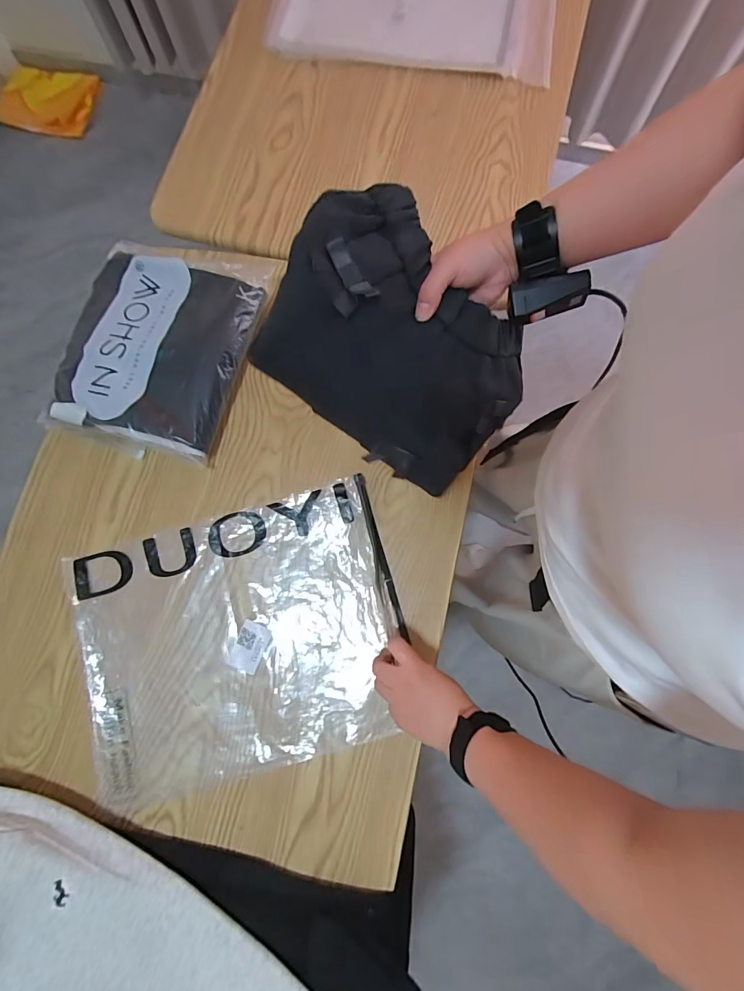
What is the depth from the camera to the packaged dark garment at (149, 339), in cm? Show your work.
Edge pixels: (195, 250), (124, 442)
True size across the line of sight ≈ 28.5 cm
Apparent size = √((195 − 124)² + (442 − 250)²) = 205 px
Focal length ≈ 420 px
Distance from the camera = focal length × true size / apparent size = 420 × 28.5 / 205 = 58.4 cm
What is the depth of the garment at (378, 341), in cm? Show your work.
Edge pixels: (290, 246), (508, 418)
True size across the line of sight ≈ 26.9 cm
Apparent size = √((508 − 290)² + (418 − 246)²) = 278 px
Distance from the camera = focal length × true size / apparent size = 420 × 26.9 / 278 = 40.6 cm
